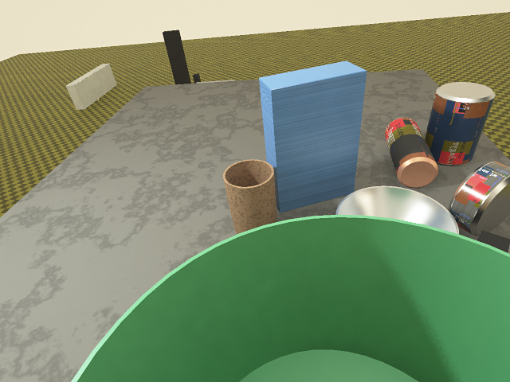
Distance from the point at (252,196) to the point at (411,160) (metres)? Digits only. 0.23
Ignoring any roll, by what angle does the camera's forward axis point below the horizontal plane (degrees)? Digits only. 37
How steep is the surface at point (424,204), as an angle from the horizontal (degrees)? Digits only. 58
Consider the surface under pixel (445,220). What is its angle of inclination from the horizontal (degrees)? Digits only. 60
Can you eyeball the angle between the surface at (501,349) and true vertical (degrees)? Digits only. 1
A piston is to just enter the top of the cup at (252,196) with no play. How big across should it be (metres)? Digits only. 0.06
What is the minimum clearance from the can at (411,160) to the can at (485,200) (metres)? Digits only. 0.06
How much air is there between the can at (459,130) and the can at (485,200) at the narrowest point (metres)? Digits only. 0.10
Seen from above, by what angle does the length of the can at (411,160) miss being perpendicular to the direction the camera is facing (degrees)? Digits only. 80
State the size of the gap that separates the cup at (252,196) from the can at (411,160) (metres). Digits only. 0.18
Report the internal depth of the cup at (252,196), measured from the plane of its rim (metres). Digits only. 0.08
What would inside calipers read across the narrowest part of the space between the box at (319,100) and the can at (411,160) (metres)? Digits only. 0.06
